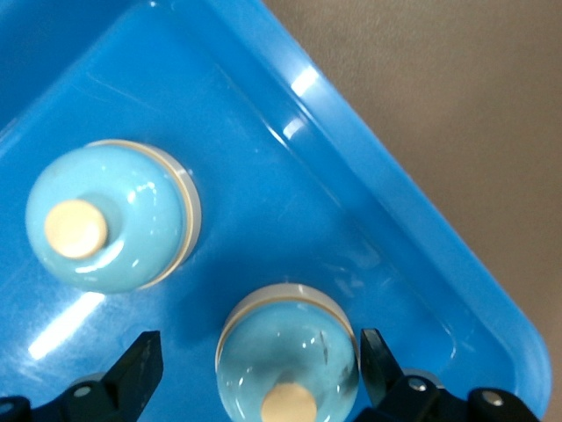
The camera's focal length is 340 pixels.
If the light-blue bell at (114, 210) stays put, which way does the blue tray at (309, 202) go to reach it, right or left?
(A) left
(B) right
(A)
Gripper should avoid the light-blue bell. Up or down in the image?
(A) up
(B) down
(B)
